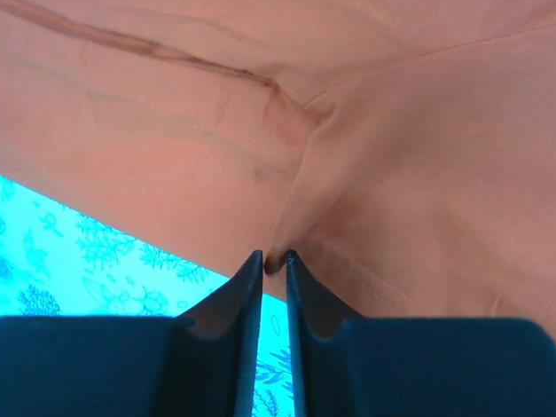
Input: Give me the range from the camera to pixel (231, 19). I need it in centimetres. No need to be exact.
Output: It's roughly 14cm from the lens.
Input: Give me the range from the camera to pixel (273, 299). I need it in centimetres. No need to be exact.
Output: It's roughly 19cm from the lens.
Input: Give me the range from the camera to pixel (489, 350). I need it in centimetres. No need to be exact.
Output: It's roughly 3cm from the lens.
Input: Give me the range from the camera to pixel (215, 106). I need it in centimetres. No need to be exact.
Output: It's roughly 16cm from the lens.
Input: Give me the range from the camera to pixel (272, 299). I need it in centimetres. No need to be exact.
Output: It's roughly 19cm from the lens.
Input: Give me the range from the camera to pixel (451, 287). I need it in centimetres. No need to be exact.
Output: It's roughly 15cm from the lens.
